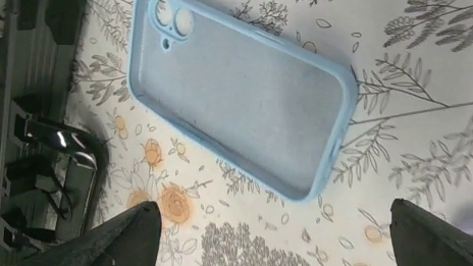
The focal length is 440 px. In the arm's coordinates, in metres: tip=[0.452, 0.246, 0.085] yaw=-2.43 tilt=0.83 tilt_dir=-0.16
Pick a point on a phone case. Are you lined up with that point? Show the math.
Phone case: pixel (255, 95)
Going straight down, the gripper lands at: (370, 157)
Gap right in the image: about -0.067 m
Gap up in the image: about 0.025 m
Image right, in the arm's axes = (cos(yaw), sin(yaw)) = (cos(-2.43), sin(-2.43)) = (-0.757, -0.653)
Image up, in the arm's axes = (-sin(yaw), cos(yaw)) = (0.653, -0.757)
Move = gap right * image right + gap up * image up = -0.067 * (-0.757, -0.653) + 0.025 * (0.653, -0.757) = (0.067, 0.025) m
Target = tip + move = (0.452, 0.246) + (0.067, 0.025) = (0.519, 0.271) m
Length of the move = sqrt(0.067^2 + 0.025^2) = 0.072 m
Lined up (within 0.02 m)? 0.072 >= 0.02, so no
